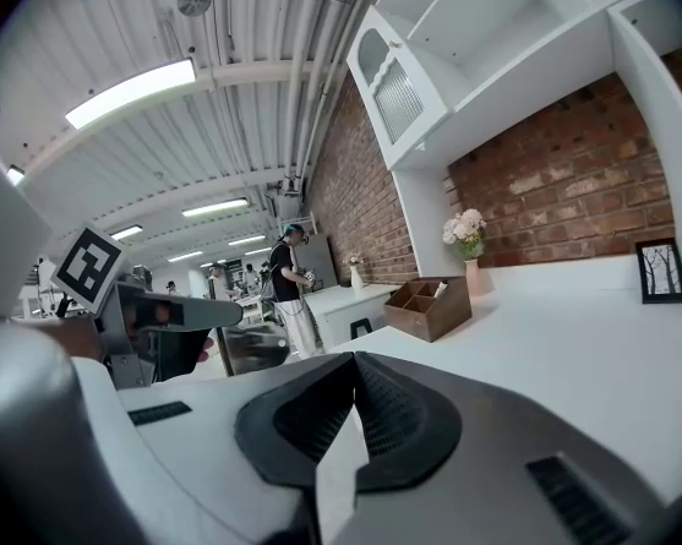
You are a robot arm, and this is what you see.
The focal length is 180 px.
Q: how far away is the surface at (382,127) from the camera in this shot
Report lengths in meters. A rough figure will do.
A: 0.53 meters
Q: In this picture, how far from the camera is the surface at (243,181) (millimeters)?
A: 2797 millimeters
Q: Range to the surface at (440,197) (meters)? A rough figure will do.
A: 0.63 meters
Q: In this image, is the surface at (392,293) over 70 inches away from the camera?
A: no
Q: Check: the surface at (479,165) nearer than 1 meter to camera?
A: yes
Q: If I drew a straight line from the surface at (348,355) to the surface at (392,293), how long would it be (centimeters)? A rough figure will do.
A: 117 centimeters
